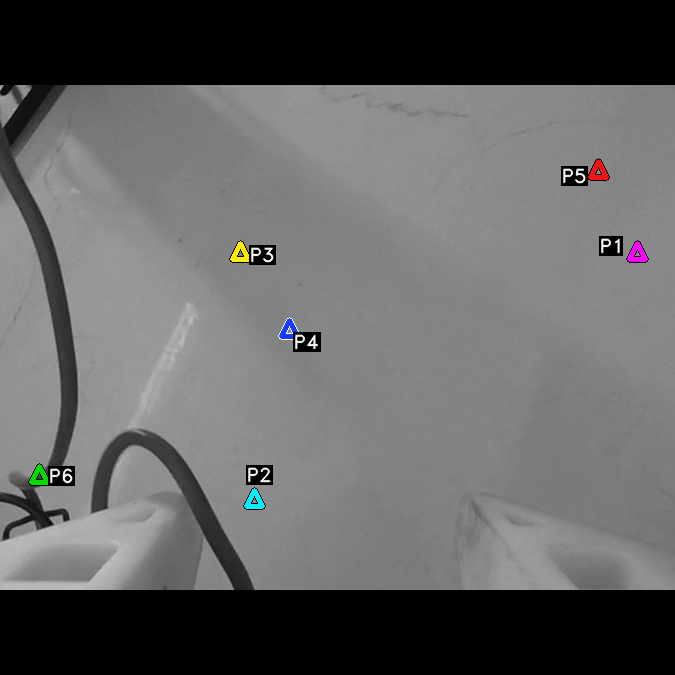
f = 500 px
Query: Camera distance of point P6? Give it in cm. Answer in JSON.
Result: {"result_cm": 21.2}
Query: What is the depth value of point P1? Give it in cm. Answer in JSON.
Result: {"result_cm": 24.6}
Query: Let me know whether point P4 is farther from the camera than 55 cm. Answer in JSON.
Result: {"result": false}
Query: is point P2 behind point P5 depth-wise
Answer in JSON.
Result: {"result": false}
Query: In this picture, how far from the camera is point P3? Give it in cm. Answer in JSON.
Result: {"result_cm": 25.2}
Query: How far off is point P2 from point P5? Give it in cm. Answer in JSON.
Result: {"result_cm": 24.0}
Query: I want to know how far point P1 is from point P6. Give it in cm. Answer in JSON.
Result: {"result_cm": 29.9}
